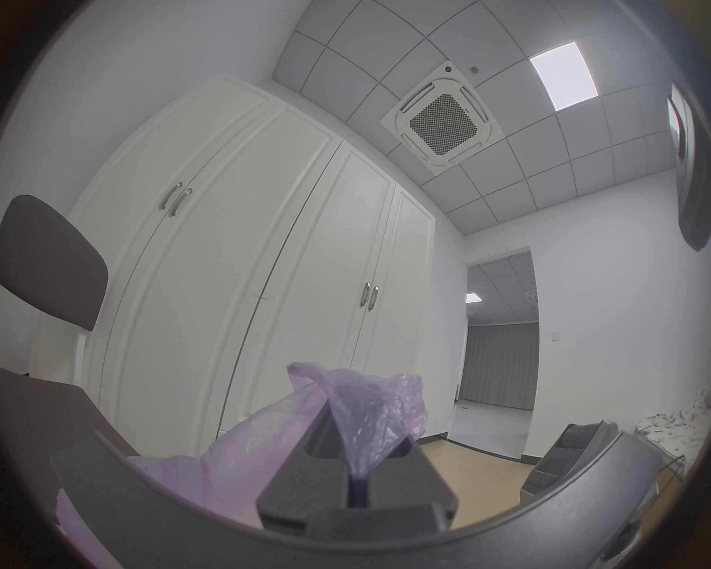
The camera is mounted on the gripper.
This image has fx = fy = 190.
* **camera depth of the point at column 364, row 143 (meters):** 1.84
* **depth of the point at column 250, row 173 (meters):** 0.59
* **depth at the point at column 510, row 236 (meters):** 2.12
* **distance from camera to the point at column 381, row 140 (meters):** 1.82
